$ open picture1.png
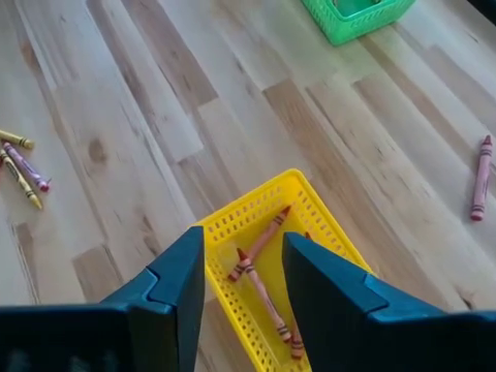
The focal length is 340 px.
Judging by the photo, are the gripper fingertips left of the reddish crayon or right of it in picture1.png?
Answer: left
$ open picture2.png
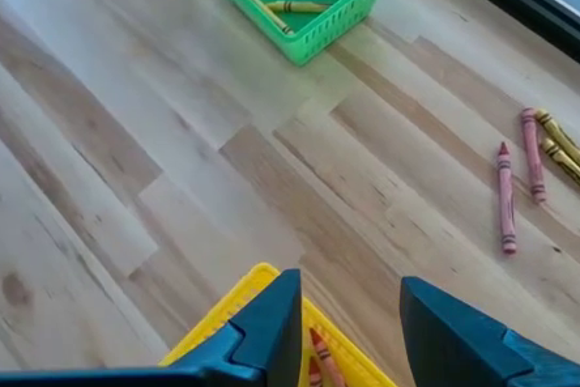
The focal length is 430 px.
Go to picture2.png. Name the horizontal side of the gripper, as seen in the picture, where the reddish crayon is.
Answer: right
